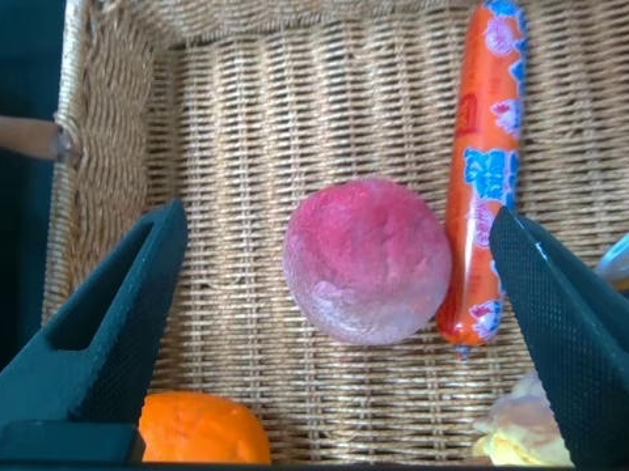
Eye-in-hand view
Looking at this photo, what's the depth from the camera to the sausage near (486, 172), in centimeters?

The sausage near (486, 172) sits 19.1 centimeters from the camera.

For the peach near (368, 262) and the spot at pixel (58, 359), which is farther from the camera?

Between the peach near (368, 262) and the spot at pixel (58, 359), the more distant from the lens is the peach near (368, 262).

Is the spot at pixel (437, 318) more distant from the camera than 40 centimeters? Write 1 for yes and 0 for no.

0

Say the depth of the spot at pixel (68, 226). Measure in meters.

The spot at pixel (68, 226) is at a depth of 0.176 meters.

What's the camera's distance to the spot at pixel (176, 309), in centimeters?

The spot at pixel (176, 309) has a depth from the camera of 22.9 centimeters.

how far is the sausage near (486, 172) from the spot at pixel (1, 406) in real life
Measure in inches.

Between the spot at pixel (1, 406) and the sausage near (486, 172), the distance is 7.3 inches.

